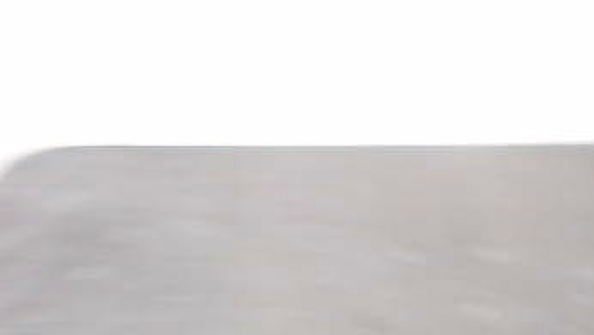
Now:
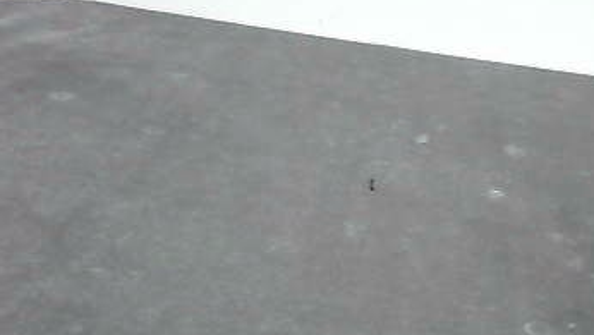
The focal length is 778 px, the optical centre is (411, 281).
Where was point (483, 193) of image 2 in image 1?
[469, 313]
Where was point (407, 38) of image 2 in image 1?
[392, 141]
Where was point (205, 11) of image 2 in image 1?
[206, 143]
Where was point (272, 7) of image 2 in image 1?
[266, 132]
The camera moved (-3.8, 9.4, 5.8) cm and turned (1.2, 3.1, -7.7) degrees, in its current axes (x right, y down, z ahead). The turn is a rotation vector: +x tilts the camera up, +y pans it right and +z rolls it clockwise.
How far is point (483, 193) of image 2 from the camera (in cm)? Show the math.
In image 1: (469, 313)
Lens distortion: small
Corrected for the turn = (469, 313) rotated by (-1.2, -3.1, 7.7) degrees = (421, 334)
Shift in y = 334 - 193 = 141 px
Pixels from centre = 334 - 281 = 53 px
Depth = (focal length · move down - pixels from centre · move ahead) / shift = (778 · 9.4 - 53 · 5.8) / 141 = (7313.2 - 307.4) / 141 = 7005.8 / 141 = 49.7 cm
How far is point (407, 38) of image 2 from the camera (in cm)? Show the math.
In image 1: (392, 141)
Lens distortion: small
Corrected for the turn = (392, 141) rotated by (-1.2, -3.1, 7.7) degrees = (368, 153)
Shift in y = 153 - 38 = 115 px
Pixels from centre = 153 - 281 = -128 px
Depth = (focal length · move down - pixels from centre · move ahead) / shift = (778 · 9.4 - (-128) · 5.8) / 115 = (7313.2 - (-742.4)) / 115 = 8055.6 / 115 = 70.0 cm
